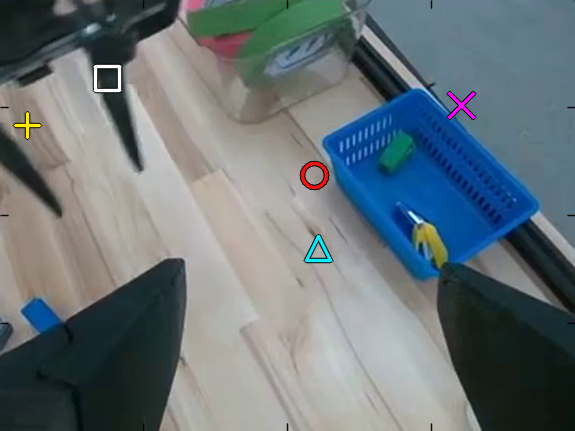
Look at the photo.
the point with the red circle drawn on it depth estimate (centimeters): 50
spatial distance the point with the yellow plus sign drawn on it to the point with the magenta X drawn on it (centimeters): 141
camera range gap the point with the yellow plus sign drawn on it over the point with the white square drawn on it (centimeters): 26
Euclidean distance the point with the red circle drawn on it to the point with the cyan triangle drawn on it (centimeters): 8
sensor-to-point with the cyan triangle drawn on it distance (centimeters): 47
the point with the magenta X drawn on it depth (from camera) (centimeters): 164
